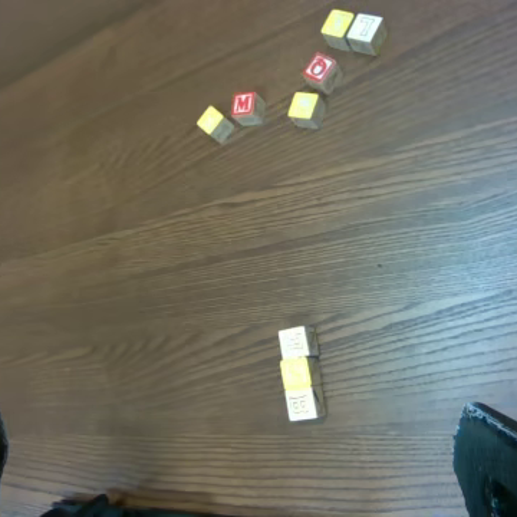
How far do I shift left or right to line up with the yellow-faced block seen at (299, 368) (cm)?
About 7.1 centimetres to the right.
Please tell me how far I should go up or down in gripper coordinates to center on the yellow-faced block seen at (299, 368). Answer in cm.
Go 22.8 centimetres down.
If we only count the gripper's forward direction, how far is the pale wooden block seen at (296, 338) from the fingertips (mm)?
About 330 millimetres.
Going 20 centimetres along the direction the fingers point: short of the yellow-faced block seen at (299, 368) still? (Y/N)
Y
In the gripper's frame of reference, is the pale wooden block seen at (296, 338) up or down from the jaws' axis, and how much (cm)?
The gripper should go 20.4 centimetres down.
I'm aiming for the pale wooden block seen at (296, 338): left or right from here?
I'd say right.
